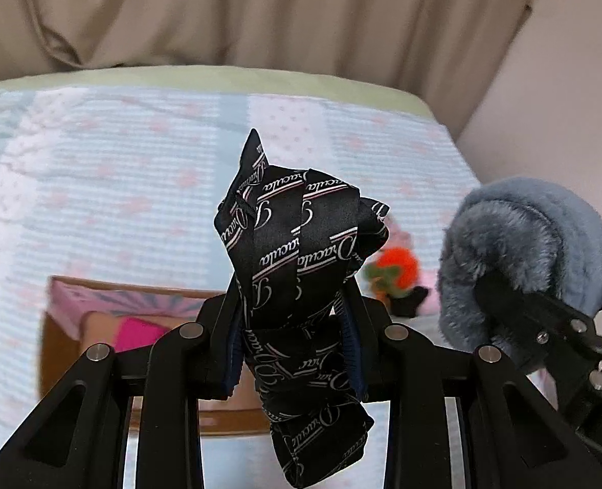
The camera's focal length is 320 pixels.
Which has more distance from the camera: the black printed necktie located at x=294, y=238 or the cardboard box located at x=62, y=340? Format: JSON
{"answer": "cardboard box"}
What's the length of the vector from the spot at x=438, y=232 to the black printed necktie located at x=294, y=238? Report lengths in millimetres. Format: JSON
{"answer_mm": 598}
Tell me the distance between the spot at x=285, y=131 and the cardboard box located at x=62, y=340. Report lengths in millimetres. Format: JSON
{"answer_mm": 595}
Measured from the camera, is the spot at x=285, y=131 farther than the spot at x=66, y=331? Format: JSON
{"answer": true}
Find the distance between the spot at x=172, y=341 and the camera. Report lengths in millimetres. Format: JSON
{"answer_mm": 74}
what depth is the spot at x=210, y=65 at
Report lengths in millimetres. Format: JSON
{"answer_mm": 759}
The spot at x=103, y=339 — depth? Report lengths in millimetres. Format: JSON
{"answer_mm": 387}
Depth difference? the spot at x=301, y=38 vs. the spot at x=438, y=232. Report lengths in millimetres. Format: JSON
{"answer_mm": 116}
